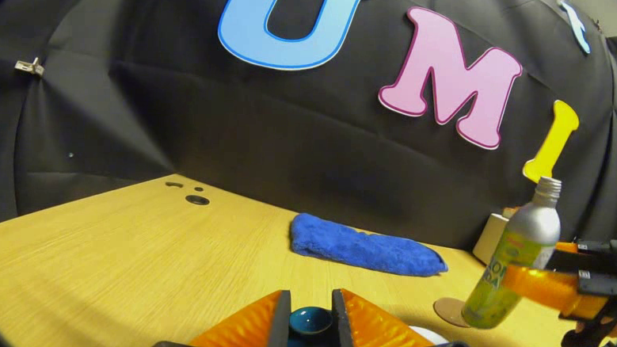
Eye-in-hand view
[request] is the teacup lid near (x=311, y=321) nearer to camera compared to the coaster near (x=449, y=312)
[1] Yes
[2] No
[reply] 1
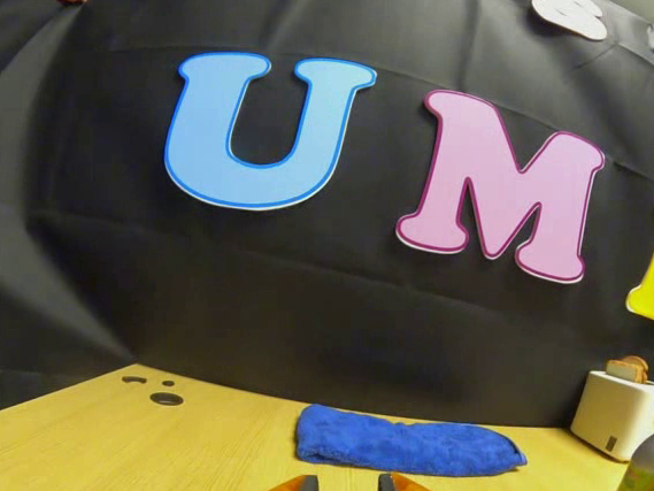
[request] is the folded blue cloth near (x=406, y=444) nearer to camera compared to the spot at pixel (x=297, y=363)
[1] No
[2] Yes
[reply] 2
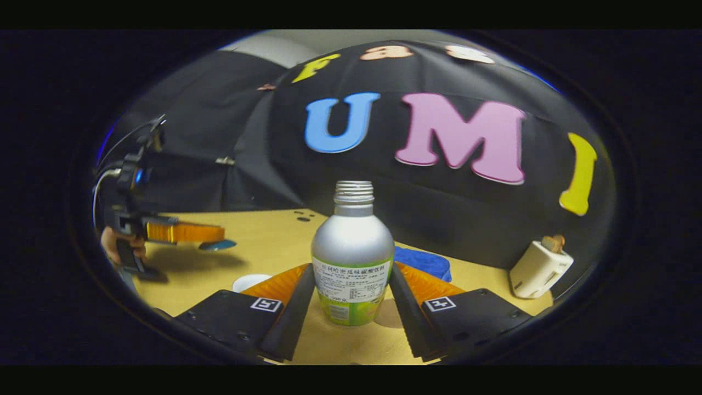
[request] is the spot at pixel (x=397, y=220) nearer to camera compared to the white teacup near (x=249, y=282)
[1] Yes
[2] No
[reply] 2
